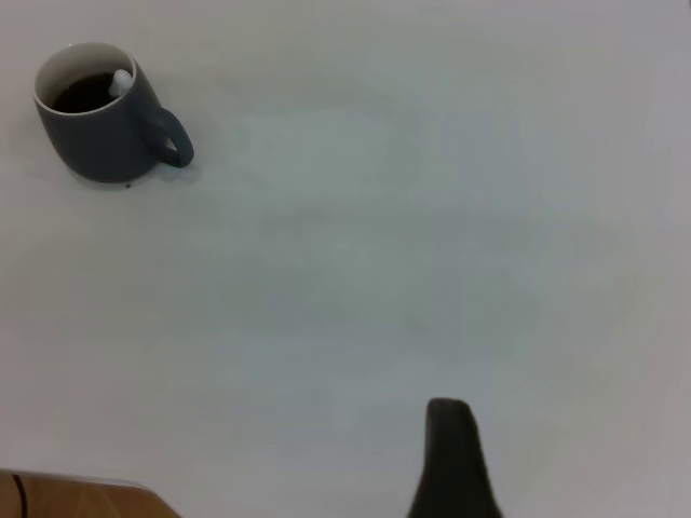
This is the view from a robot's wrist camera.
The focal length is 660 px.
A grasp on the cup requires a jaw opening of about 9.5 cm.
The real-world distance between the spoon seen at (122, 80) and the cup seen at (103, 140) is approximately 5.0 cm.
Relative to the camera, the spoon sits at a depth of 52.3 cm.
